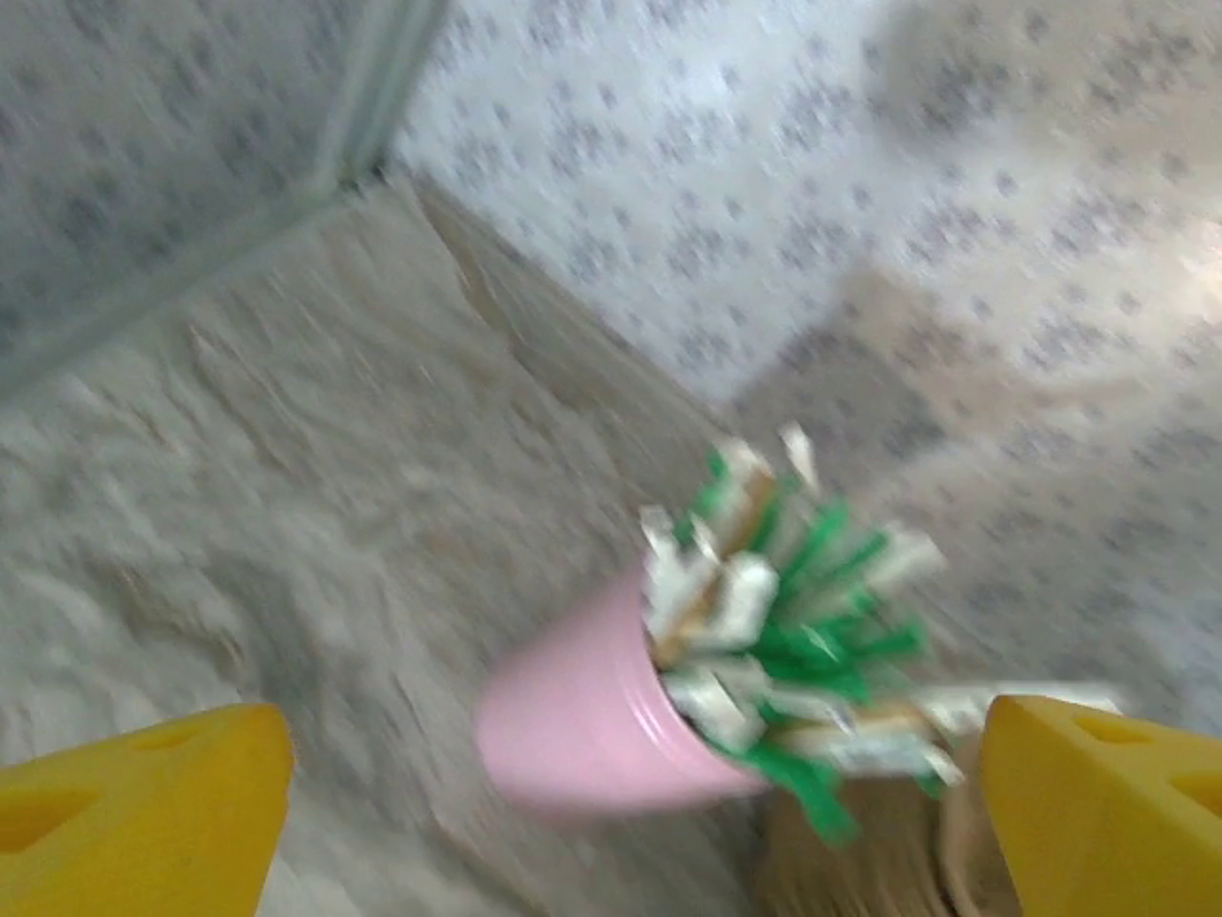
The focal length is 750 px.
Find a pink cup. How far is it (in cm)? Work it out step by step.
Position in the image: (583, 736)
Endpoints: (543, 633), (644, 811)
Size in pixels = √((644 − 543)² + (811 − 633)²) = 205 px
True size ≈ 9.4 cm
Depth = focal length × true size / size in pixels = 750 × 9.4 / 205 = 34.4 cm
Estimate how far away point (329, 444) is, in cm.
43.4
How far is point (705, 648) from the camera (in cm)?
26.8
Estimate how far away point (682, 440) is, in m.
0.60
